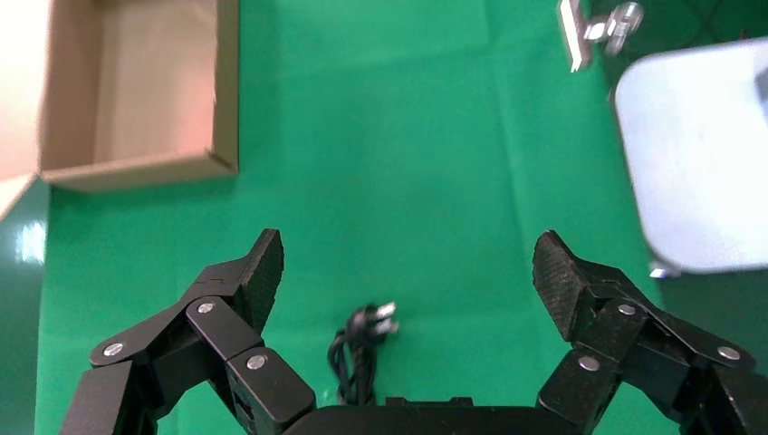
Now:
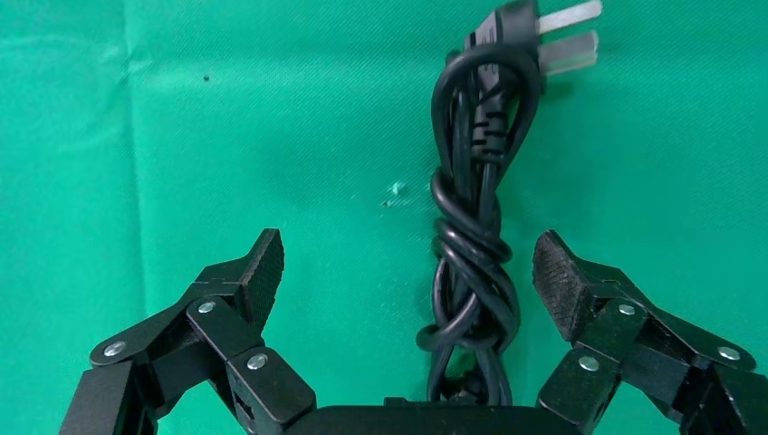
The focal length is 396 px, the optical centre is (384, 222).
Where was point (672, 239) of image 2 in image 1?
hidden
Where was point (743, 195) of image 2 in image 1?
[498, 390]
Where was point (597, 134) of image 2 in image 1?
[425, 368]
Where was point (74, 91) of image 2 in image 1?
hidden
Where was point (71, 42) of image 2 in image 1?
hidden
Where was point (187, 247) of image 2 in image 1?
out of view
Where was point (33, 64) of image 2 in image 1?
hidden
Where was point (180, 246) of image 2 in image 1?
out of view
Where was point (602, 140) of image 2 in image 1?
[428, 371]
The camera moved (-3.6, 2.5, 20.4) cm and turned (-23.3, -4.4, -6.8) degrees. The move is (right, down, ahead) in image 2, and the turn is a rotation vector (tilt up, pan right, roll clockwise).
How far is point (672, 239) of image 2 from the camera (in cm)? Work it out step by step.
In image 1: hidden, so can't triangulate
Depth by eye ≈ 17.6 cm
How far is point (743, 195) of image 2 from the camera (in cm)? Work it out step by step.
In image 1: (498, 390)
Lens distortion: small
Without the rotation = (498, 390) rotated by (23.3, 4.4, 6.8) degrees = (510, 235)
Disparity in x = 510 − 743 = -233 px
Pixels from centre = 510 − 384 = 126 px
Depth = (focal length × move right − pixels from centre × move ahead) / disparity = (396 × (-3.6) − 126 × 20.4) / (-233) = (-1425.6 − 2570.4) / (-233) = -3996 / (-233) = 17.2 cm
